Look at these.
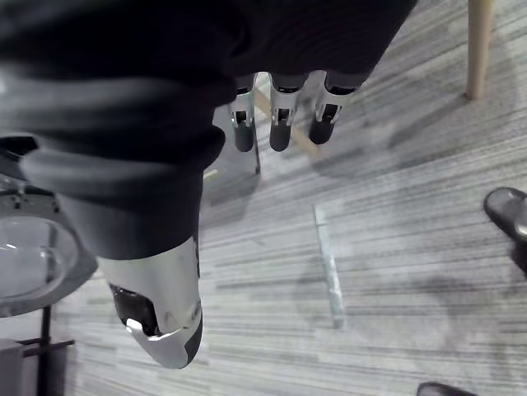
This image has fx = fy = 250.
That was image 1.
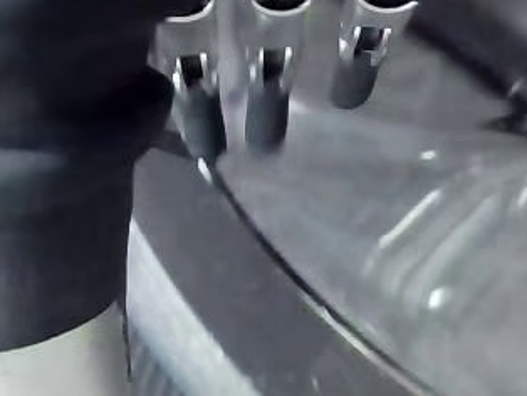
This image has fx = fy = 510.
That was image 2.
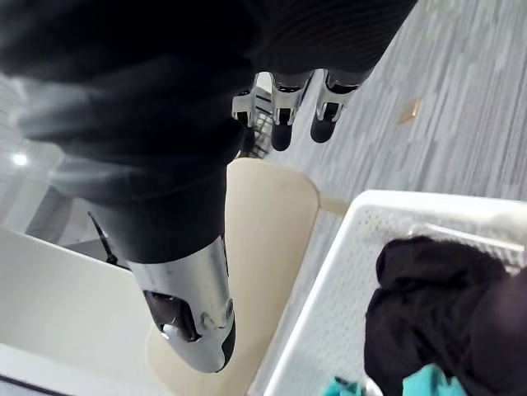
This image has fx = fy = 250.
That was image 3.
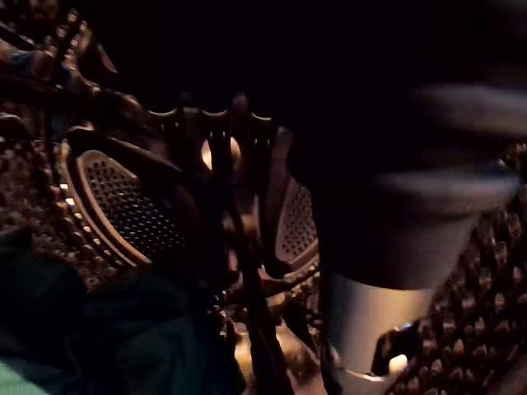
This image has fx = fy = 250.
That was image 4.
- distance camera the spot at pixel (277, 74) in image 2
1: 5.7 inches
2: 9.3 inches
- 1
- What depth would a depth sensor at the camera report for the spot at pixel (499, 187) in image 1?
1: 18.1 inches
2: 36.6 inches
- 1
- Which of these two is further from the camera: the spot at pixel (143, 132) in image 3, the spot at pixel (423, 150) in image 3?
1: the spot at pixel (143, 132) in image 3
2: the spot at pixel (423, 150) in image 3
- 2
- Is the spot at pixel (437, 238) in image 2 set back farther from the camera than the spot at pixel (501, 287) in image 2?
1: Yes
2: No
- 1
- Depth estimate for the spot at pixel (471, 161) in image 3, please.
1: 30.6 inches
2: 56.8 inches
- 1
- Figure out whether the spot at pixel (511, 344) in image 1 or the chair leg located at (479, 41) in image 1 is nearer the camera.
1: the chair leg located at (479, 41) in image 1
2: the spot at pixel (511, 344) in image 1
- 1
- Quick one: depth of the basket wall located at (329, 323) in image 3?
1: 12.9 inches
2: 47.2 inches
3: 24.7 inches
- 1
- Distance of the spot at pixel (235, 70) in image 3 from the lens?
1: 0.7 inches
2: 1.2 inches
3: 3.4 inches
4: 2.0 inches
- 4
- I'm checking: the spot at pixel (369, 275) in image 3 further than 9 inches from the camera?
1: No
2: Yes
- 2
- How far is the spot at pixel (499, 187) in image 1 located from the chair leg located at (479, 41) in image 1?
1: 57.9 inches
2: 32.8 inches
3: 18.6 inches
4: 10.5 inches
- 4
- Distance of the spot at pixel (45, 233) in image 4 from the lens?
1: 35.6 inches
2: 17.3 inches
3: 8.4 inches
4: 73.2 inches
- 2
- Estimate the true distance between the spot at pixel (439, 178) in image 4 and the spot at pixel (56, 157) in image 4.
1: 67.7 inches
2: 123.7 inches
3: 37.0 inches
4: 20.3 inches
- 4
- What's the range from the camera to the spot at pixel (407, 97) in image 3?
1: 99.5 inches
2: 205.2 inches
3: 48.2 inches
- 3
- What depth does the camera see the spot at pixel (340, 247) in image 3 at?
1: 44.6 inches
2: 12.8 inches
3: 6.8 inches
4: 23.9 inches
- 2
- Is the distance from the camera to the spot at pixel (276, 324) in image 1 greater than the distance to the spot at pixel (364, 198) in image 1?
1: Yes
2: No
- 1
